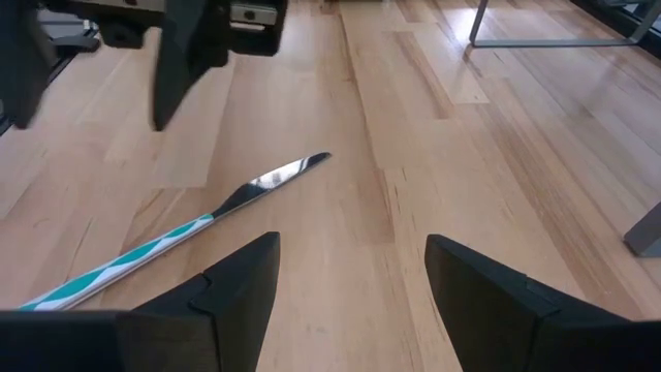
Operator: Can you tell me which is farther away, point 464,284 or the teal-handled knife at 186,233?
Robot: teal-handled knife at 186,233
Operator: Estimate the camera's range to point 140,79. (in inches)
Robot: 15
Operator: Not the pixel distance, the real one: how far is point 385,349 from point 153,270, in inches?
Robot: 6
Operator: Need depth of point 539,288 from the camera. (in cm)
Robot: 7
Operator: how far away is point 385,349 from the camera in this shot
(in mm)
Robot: 185
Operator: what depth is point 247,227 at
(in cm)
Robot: 24
